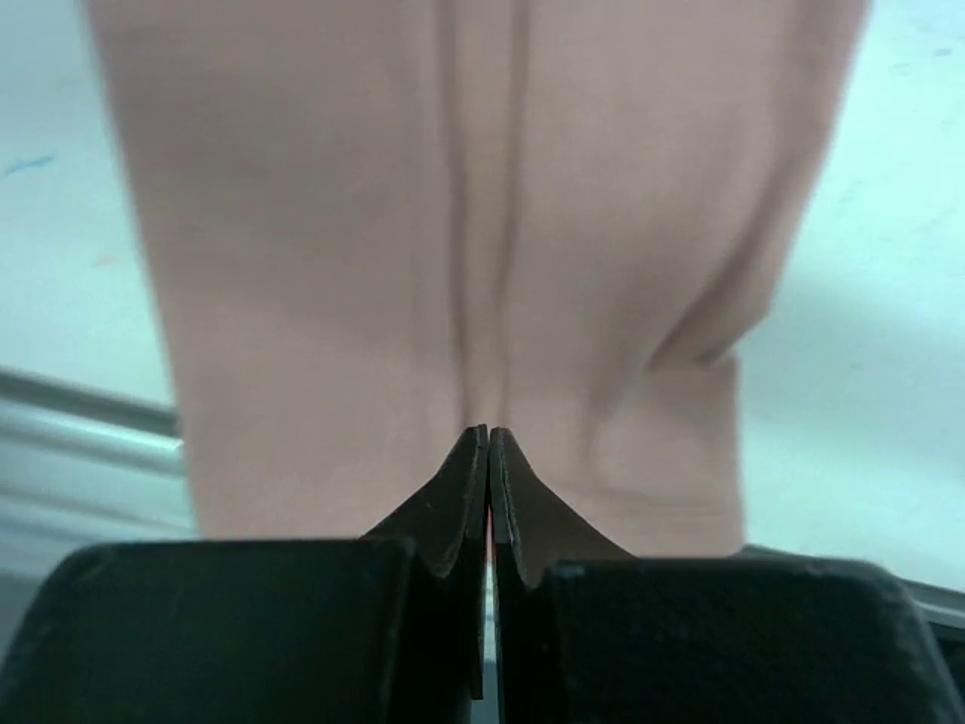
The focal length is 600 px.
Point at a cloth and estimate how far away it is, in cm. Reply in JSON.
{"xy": [430, 217], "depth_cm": 20.9}
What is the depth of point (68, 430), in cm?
23.7
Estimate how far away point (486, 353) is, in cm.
23.2
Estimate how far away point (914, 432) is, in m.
0.26
